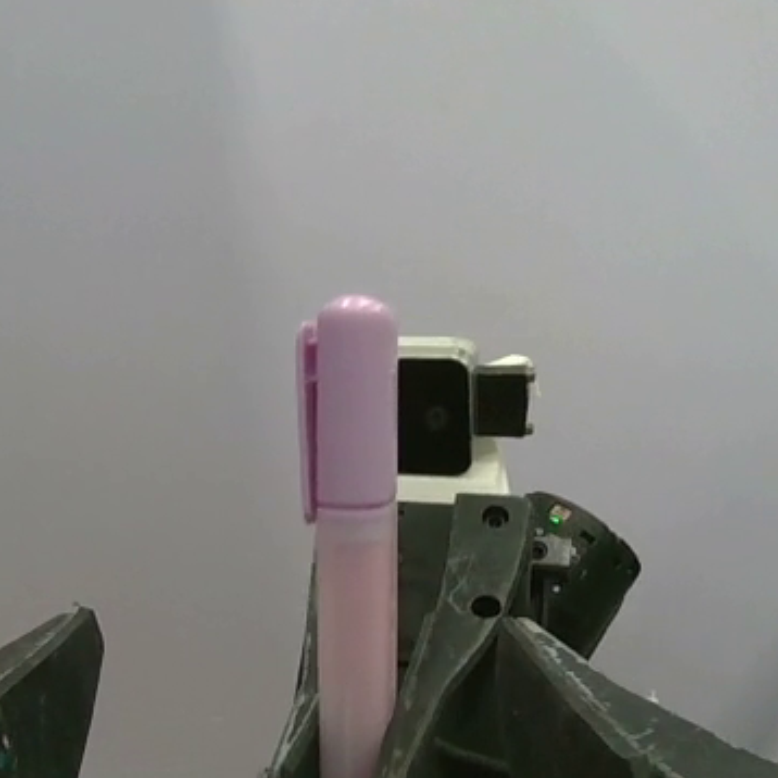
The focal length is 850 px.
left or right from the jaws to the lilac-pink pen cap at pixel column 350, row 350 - Right
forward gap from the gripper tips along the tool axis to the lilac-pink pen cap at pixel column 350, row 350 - 4.5 centimetres
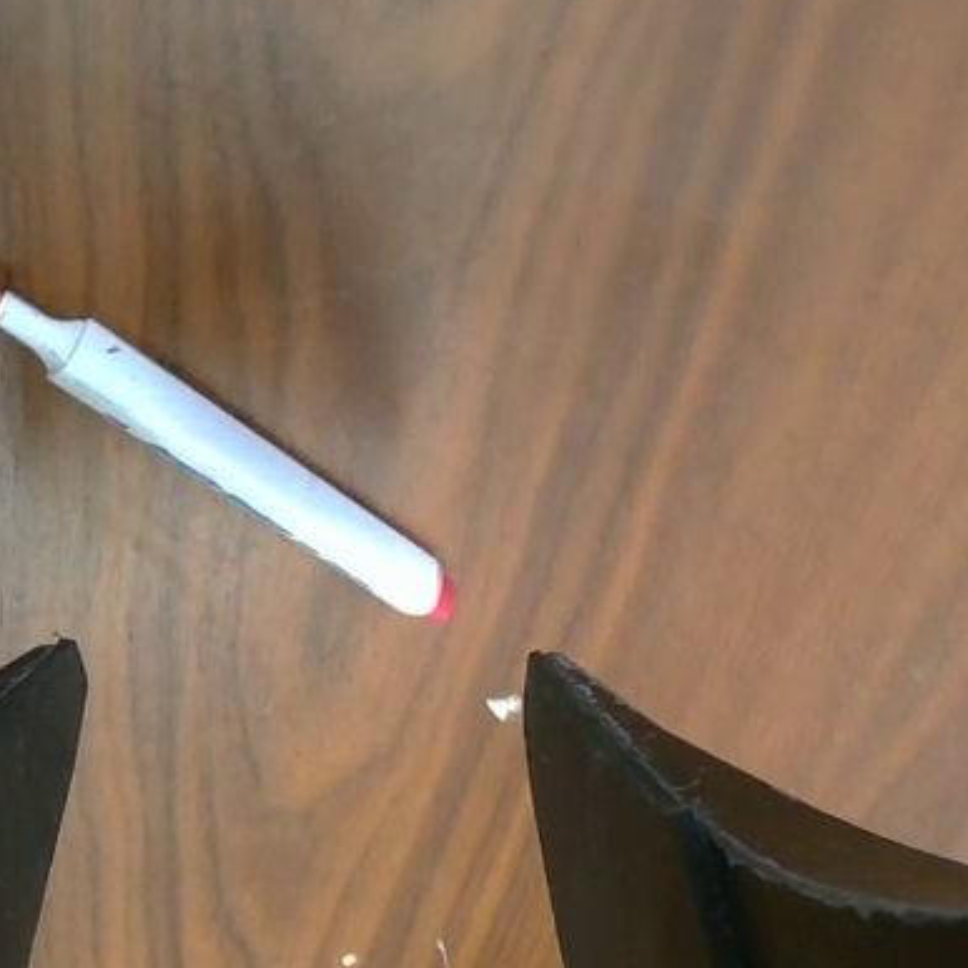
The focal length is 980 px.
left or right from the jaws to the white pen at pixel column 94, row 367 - Left
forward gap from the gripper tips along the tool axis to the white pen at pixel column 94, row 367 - 5.0 centimetres
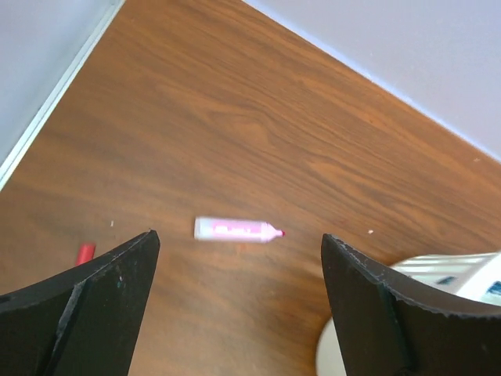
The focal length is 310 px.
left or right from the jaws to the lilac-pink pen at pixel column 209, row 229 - Left
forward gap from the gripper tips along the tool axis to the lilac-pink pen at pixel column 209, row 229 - 10.3 centimetres
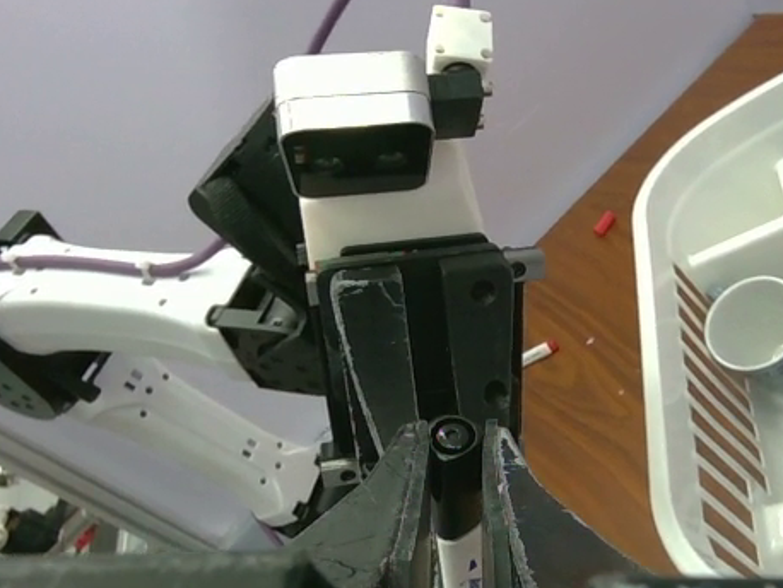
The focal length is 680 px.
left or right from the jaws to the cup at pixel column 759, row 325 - Right
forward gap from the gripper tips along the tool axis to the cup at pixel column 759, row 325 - 23.3 centimetres
